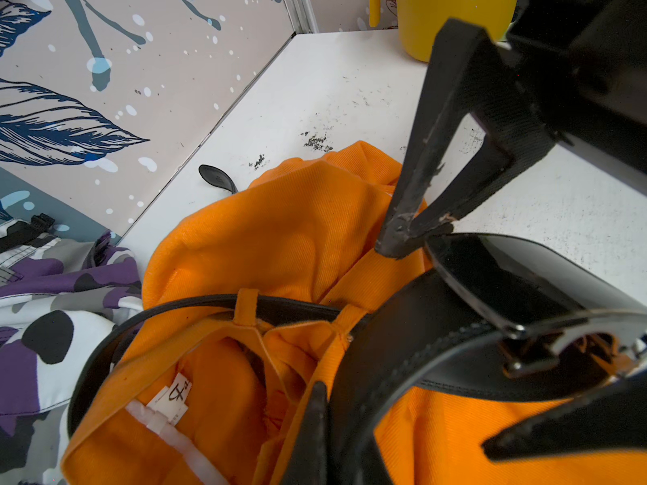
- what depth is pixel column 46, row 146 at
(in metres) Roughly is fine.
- 0.36m
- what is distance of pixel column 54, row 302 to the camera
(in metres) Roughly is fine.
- 0.25m
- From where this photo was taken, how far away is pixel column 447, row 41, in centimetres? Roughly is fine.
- 8cm
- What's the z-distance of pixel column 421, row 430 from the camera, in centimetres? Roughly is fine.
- 17cm
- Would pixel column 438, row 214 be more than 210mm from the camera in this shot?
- no
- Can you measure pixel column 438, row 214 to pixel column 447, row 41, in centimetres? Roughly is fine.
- 6cm
